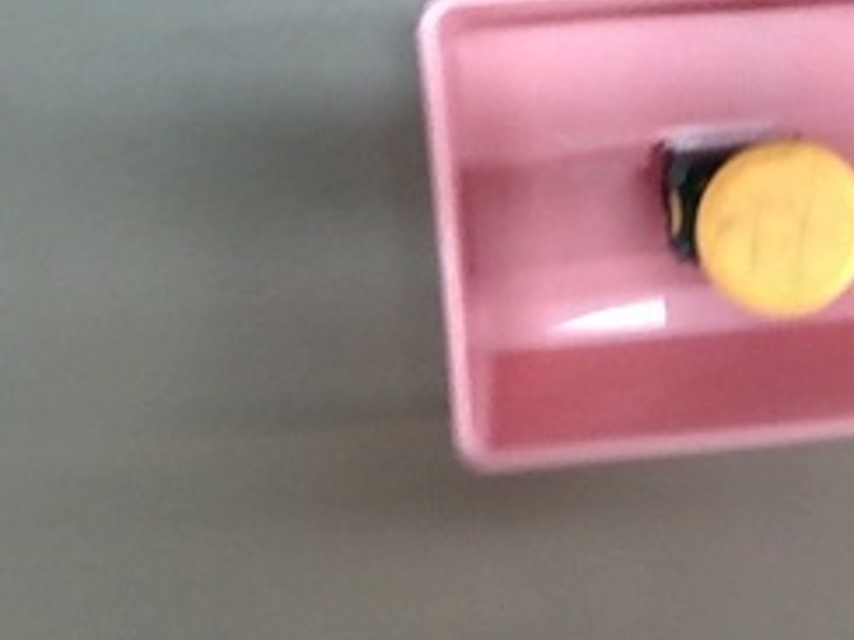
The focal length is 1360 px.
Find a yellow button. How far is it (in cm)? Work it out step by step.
Pixel: (782, 232)
Edge pixels: (782, 141), (782, 316)
Size in the image = 316 - 141 = 175 px
Actual size: about 3.9 cm
Depth = focal length * actual size / size in the image = 1360 * 3.9 / 175 = 30.3 cm
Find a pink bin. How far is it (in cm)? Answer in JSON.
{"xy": [596, 344], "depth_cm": 38.2}
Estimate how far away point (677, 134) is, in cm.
37.3
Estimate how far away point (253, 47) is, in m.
0.356
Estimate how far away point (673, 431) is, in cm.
32.4
